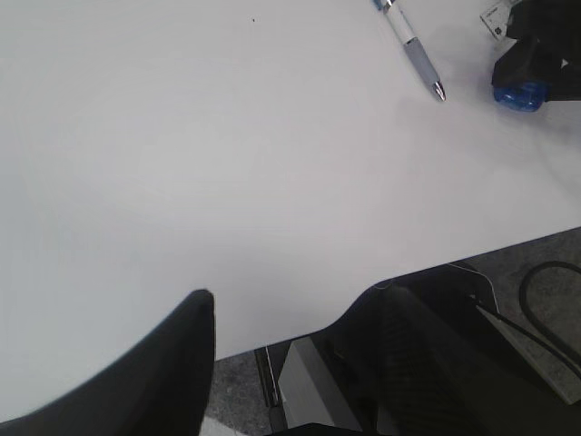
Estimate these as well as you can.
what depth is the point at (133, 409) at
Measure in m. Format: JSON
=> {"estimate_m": 0.068}
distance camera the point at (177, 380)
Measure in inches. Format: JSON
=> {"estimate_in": 3.4}
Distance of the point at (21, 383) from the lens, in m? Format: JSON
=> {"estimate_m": 0.324}
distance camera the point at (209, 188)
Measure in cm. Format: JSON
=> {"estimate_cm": 34.6}
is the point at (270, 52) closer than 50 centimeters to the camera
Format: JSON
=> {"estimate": true}
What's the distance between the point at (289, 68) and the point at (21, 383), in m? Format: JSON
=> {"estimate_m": 0.307}
